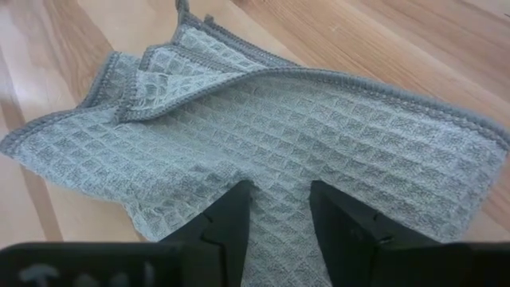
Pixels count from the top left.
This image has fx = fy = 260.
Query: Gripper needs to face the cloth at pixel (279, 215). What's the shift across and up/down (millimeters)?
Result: left: 0 millimetres / down: 13 millimetres
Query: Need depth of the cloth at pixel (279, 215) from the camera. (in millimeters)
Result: 114 millimetres
